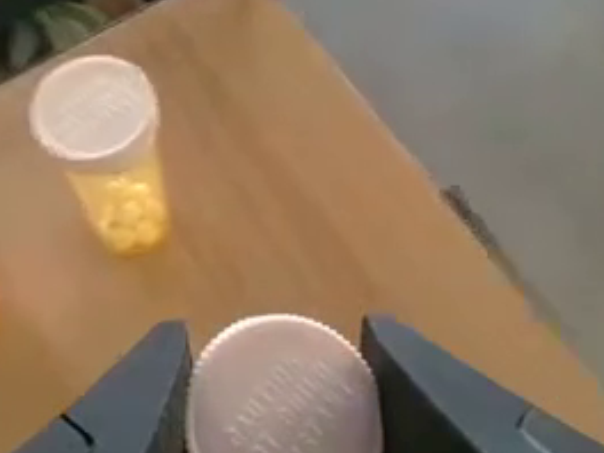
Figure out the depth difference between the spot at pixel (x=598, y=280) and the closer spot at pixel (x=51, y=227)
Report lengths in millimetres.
1082 millimeters.
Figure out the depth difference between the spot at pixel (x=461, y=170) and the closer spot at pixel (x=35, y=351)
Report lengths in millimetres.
1156 millimeters.
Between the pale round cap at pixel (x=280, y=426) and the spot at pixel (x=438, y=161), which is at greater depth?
The spot at pixel (x=438, y=161).
